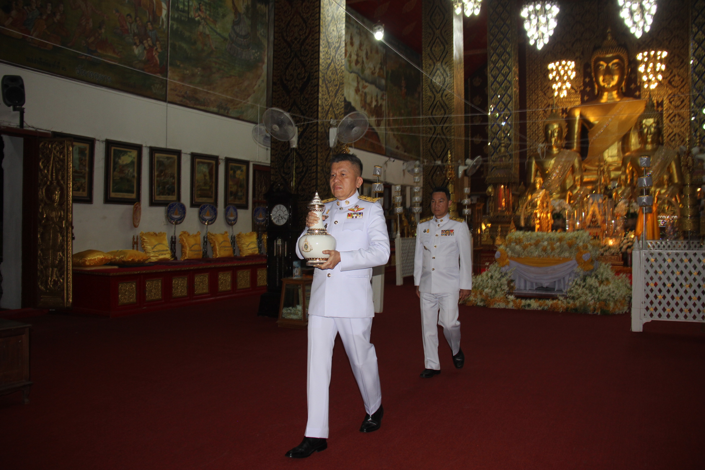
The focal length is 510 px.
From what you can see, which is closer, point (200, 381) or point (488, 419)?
point (488, 419)

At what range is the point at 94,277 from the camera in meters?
8.16

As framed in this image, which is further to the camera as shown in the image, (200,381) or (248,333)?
(248,333)

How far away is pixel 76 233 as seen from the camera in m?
8.91

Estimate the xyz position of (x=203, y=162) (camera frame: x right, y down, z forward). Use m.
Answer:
(-3.37, -1.64, 11.55)

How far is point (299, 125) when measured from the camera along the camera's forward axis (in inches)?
328

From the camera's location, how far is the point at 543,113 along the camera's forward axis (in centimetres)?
1855

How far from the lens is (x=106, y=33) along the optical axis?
9.44 m

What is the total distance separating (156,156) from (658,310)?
921 centimetres

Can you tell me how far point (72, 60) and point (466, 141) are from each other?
17392 millimetres

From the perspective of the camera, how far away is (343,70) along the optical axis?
28.5ft

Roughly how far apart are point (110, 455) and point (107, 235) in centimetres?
735

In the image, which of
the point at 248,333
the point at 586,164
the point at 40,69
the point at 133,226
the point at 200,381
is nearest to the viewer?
the point at 200,381

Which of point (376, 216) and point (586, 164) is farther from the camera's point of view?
point (586, 164)

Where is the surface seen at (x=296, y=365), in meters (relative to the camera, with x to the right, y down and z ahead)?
(-0.54, 1.27, 4.99)

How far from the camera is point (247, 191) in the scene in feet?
42.1

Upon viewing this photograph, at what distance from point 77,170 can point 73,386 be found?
5783mm

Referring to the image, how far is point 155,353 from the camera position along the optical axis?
5.52 m

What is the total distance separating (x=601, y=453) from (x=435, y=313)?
192 cm

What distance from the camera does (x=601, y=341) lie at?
6.20 metres

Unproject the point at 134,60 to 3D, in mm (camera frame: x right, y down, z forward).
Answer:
(-4245, -3409, 10000)

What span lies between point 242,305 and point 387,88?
1288 cm

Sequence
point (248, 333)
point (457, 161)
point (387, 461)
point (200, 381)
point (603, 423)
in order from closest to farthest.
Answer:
point (387, 461), point (603, 423), point (200, 381), point (248, 333), point (457, 161)
